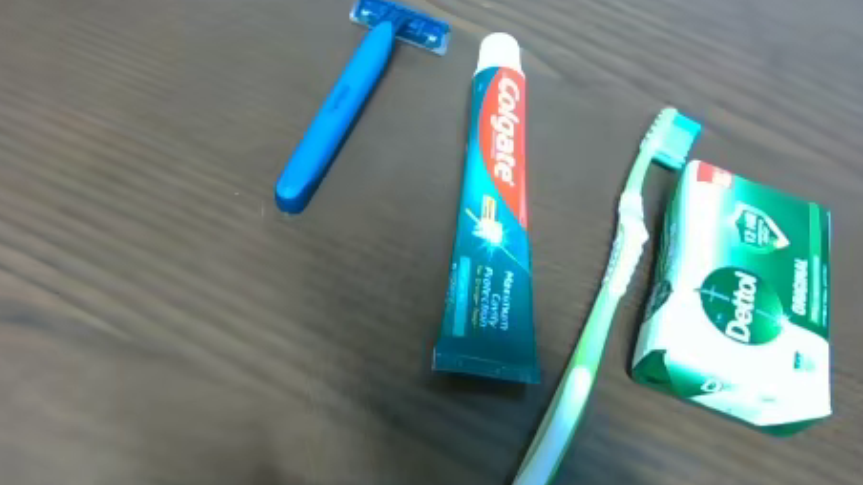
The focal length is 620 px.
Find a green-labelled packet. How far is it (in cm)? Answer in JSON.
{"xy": [734, 338], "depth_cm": 18.7}
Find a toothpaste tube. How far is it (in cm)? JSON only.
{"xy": [487, 342], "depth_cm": 19.4}
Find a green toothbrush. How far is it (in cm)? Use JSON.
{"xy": [674, 130], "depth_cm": 25.4}
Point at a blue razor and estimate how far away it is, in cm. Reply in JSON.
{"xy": [398, 23], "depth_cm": 25.7}
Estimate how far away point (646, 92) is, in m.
0.28
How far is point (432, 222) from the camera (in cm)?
22.4
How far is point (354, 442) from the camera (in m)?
0.18
